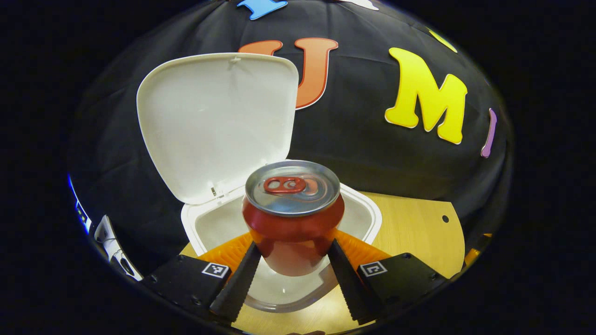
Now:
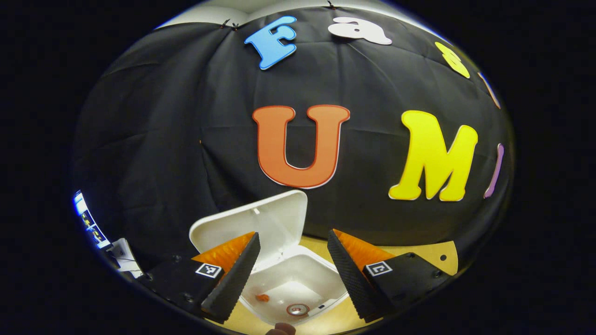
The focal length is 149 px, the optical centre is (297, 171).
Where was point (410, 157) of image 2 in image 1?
[402, 84]
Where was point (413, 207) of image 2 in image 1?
[411, 139]
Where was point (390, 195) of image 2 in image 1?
[386, 118]
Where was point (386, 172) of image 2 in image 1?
[379, 94]
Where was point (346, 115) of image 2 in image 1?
[334, 45]
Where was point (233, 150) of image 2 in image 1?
hidden
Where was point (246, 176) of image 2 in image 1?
hidden
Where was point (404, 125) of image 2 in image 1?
[393, 57]
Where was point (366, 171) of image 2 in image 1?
[358, 92]
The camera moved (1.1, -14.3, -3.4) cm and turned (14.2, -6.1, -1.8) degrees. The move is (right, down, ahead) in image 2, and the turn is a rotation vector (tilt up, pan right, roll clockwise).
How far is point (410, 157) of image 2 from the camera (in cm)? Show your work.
In image 1: (402, 84)
Lens distortion: too large to triangulate
Depth ≈ 31.1 cm
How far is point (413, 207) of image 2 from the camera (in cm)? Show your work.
In image 1: (411, 139)
Lens distortion: too large to triangulate
Depth ≈ 33.7 cm
